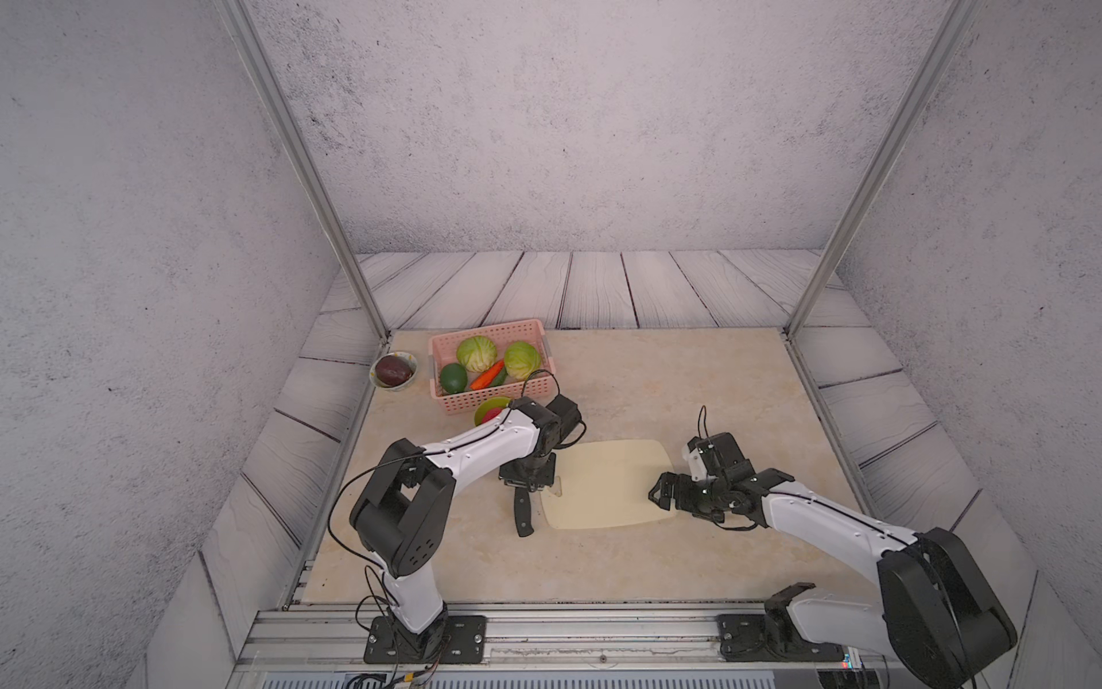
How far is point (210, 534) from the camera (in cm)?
66.5
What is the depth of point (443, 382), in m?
1.07
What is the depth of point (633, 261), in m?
1.10
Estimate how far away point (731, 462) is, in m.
0.70
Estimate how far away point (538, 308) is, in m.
1.21
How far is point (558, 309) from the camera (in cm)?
121.5
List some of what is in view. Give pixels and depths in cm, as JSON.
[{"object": "green avocado", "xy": [453, 378], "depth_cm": 107.0}, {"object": "patterned ceramic cup", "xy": [392, 371], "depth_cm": 106.5}, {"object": "orange carrot", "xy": [488, 374], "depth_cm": 111.1}, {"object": "purple eggplant", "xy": [391, 370], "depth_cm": 106.8}]
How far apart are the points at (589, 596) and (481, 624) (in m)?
0.20
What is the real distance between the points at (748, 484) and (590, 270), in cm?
66.4
